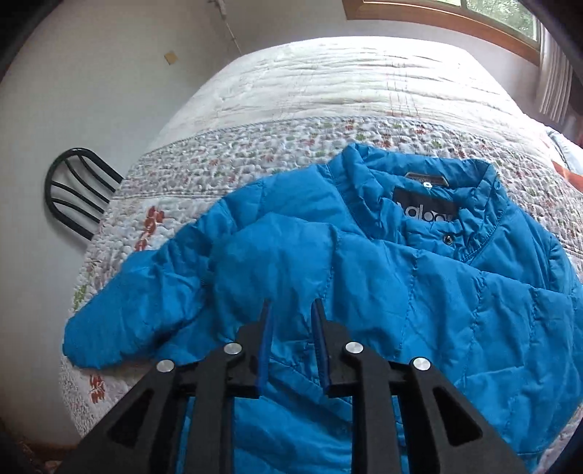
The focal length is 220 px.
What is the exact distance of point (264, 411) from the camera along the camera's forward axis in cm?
13.8

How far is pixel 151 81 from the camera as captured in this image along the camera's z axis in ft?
2.546

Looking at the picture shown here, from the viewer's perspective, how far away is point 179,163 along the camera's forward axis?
365 millimetres

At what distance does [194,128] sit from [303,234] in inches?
17.03

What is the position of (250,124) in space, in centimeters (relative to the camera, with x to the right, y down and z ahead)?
(-7.3, -21.9, 34.8)

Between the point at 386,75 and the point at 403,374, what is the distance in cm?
50.3

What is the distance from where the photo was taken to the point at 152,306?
192 millimetres

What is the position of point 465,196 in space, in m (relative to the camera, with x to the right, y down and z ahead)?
(0.169, -0.050, 0.166)

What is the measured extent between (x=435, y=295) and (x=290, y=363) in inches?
4.69

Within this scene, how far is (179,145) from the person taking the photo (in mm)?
406

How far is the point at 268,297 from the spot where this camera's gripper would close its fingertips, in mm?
39

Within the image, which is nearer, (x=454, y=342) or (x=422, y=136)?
(x=454, y=342)

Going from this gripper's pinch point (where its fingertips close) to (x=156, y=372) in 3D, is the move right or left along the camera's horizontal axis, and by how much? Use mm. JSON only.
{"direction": "left", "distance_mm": 48}

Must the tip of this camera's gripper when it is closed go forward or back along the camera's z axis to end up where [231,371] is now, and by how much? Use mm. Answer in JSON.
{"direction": "back", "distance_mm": 61}

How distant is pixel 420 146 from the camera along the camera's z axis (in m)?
0.221

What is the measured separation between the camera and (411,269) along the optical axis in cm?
15.0

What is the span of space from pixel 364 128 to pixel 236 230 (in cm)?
21.6

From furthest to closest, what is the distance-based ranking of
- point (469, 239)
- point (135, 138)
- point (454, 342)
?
point (135, 138) > point (469, 239) > point (454, 342)

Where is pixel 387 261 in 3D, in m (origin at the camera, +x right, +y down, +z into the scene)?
(0.072, 0.010, 0.157)

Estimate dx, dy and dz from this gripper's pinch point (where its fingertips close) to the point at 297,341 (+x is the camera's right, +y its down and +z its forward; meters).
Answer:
(0.003, 0.034, 0.030)

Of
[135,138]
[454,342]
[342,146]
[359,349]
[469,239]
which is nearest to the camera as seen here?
[359,349]

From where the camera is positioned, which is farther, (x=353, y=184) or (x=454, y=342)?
(x=353, y=184)

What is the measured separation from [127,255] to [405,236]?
1.317ft

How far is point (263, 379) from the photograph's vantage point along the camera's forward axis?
2.73 inches

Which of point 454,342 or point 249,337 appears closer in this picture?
point 249,337

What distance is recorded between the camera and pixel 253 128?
338mm
